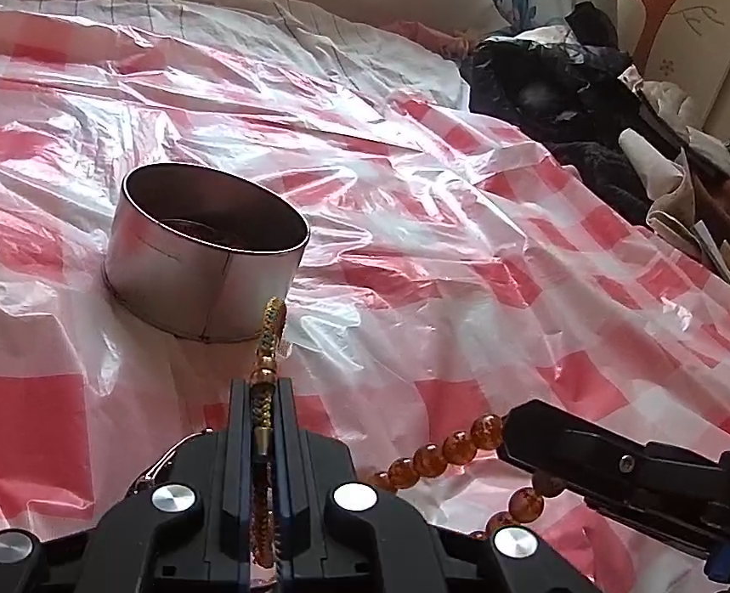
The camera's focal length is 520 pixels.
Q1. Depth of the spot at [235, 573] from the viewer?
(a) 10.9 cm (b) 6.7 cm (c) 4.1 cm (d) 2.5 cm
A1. (b) 6.7 cm

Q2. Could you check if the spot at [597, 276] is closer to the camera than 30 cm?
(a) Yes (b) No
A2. (b) No

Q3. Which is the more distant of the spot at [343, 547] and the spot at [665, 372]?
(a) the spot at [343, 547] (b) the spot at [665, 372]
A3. (b) the spot at [665, 372]

